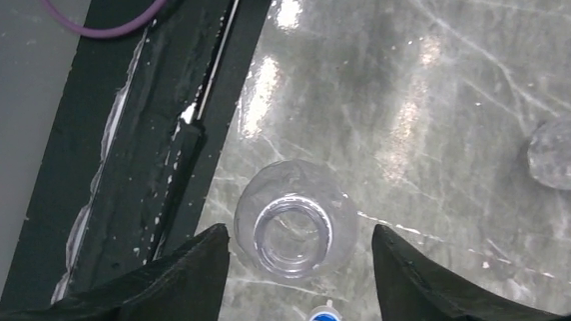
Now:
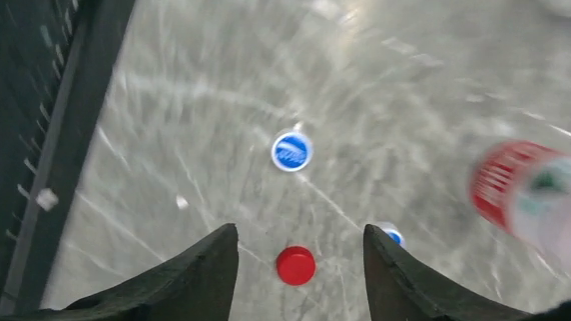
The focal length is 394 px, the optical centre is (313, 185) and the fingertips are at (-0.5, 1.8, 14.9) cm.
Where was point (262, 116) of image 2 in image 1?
[298, 297]
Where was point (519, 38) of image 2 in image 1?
[516, 210]
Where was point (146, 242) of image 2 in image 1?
out of view
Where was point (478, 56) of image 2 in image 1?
[482, 229]
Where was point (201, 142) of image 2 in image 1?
out of view
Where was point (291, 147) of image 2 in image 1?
out of view
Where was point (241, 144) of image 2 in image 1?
out of view
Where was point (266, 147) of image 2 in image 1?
out of view
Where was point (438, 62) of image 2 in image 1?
[447, 238]
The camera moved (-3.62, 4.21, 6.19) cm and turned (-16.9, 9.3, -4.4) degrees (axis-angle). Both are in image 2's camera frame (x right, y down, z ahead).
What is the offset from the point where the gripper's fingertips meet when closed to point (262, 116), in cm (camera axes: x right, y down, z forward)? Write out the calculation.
In image 1: (298, 297)
Lens distortion: small
Corrected for the turn = (298, 297) rotated by (16.9, -9.3, 4.4) degrees = (230, 175)
Disparity in y = 175 − 116 = 59 px
Pixels from centre = 175 − 185 = -10 px
Depth = (focal length × move down − pixels from centre × move ahead) ÷ disparity = (394 × 4.21 − (-10) × 6.19) ÷ 59 = (1658.74 − (-61.9)) ÷ 59 = 1720.64 ÷ 59 = 29.2 cm
Right of the camera = (x − centre x) × depth ÷ focal length = (262 − 313) × 29.2 ÷ 394 = -3.8 cm
Down from the camera = (y − centre y) × depth ÷ focal length = (116 − 185) × 29.2 ÷ 394 = -5.1 cm
From the fingertips = (right, down, depth) − fingertips = (-3.8, -5.1, 29.2) − (-0.5, 1.8, 14.9) = (-3.3, -6.9, 14.3) cm
Between the fingers? no
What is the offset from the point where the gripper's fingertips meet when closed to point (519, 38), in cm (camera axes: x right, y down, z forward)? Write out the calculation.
In image 1: (516, 210)
Lens distortion: small
Corrected for the turn = (516, 210) rotated by (16.9, -9.3, 4.4) degrees = (445, 107)
Disparity in x = 445 − 519 = -74 px
Pixels from centre = 445 − 313 = 132 px
Depth = (focal length × move right − pixels from centre × move ahead) ÷ disparity = (394 × (-3.62) − 132 × 6.19) ÷ (-74) = (-1426.28 − 817.08) ÷ (-74) = -2243.36 ÷ (-74) = 30.3 cm
Right of the camera ≈ 16.0 cm
Down from the camera ≈ -11.5 cm
From the fingertips = (right, down, depth) − fingertips = (16.0, -11.5, 30.3) − (-0.5, 1.8, 14.9) = (16.5, -13.3, 15.4) cm
Between the fingers? no
